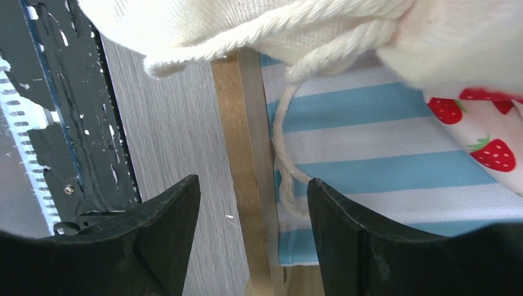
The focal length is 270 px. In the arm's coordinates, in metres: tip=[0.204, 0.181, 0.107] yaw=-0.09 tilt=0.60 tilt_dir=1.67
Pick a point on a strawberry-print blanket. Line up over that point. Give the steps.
Strawberry-print blanket: pixel (478, 112)
Where the gripper would land: (252, 183)
Error right in the image: about 0.102 m
Error up in the image: about 0.043 m
Image right, in the arm's axes = (cos(yaw), sin(yaw)) = (cos(-0.09), sin(-0.09)) = (0.996, -0.090)
Image up, in the arm's axes = (-sin(yaw), cos(yaw)) = (0.090, 0.996)
Move = error right * image right + error up * image up = 0.102 * (0.996, -0.090) + 0.043 * (0.090, 0.996) = (0.105, 0.034) m
Goal = tip + move = (0.204, 0.181) + (0.105, 0.034) = (0.309, 0.215) m
Distance to move = sqrt(0.105^2 + 0.034^2) = 0.110 m
Lined up before the move (within 0.02 m)? 0.110 >= 0.02, so no
